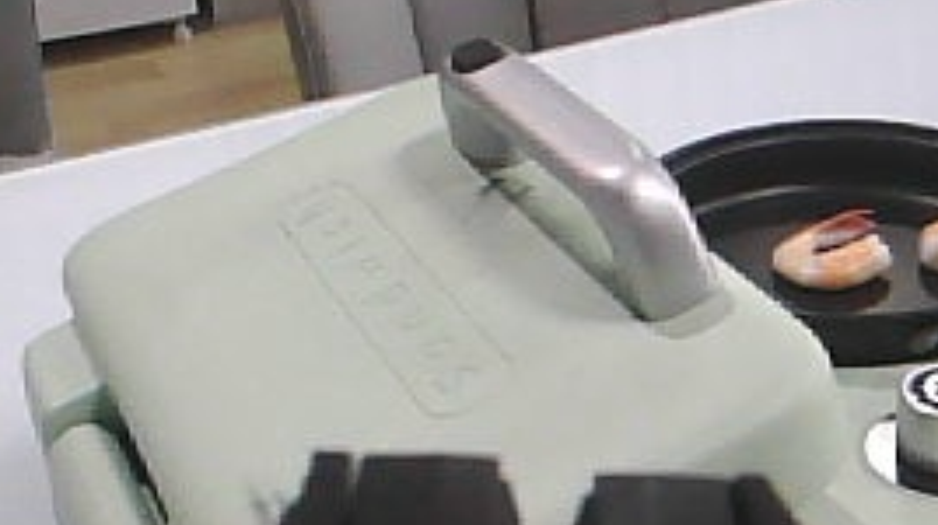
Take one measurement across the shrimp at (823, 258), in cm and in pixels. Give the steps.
Actual size: about 3.9 cm
Endpoints: (778, 275), (879, 237)
Size in the image = sqrt((879 - 778)^2 + (275 - 237)^2) = 108 px
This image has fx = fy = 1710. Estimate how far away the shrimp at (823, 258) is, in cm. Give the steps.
Distance = focal length * actual size / size in the image = 1710 * 3.9 / 108 = 61.8 cm
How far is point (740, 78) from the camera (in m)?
0.960
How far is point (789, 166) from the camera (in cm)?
68.3
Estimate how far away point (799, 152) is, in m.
0.684
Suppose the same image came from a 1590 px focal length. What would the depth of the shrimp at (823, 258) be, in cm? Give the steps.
Distance = focal length * actual size / size in the image = 1590 * 3.9 / 108 = 57.4 cm
